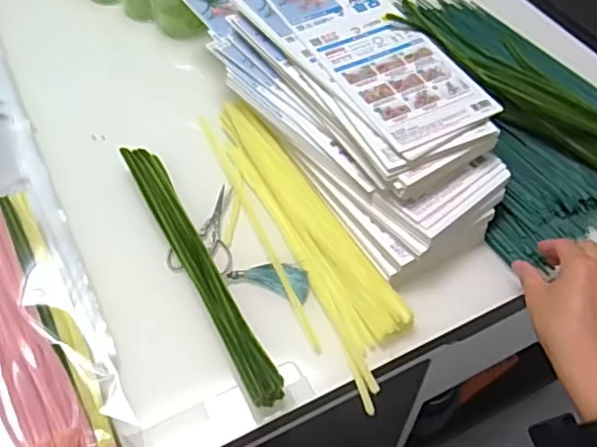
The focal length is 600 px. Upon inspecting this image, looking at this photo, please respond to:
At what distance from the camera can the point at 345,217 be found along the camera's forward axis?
0.555 meters

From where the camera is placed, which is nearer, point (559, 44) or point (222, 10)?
point (222, 10)

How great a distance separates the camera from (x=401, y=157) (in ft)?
1.633

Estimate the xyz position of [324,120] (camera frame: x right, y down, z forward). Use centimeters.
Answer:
(2.4, -9.6, 56.1)

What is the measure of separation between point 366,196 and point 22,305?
0.303 meters

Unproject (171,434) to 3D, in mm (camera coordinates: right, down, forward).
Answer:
(-97, 161, 460)

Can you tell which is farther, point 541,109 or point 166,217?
point 541,109

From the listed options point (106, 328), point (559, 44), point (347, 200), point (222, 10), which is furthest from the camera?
point (559, 44)

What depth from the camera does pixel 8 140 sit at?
0.630m

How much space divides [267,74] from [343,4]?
0.108 meters

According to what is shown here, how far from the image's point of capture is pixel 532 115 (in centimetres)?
61.4

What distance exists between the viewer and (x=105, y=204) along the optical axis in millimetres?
620

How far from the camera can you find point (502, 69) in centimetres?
63.7

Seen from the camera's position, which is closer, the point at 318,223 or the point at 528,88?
the point at 318,223

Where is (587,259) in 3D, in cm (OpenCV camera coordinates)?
(21.9, 2.7, 45.7)

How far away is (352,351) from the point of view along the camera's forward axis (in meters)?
0.492

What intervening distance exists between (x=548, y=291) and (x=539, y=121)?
0.221 m

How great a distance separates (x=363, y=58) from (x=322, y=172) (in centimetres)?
11.5

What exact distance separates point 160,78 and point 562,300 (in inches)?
22.19

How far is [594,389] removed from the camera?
40.6 cm

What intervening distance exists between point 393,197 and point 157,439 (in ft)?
0.887

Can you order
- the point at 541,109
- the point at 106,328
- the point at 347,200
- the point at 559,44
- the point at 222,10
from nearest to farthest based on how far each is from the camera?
the point at 106,328 → the point at 347,200 → the point at 541,109 → the point at 222,10 → the point at 559,44

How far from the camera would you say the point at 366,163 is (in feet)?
1.726
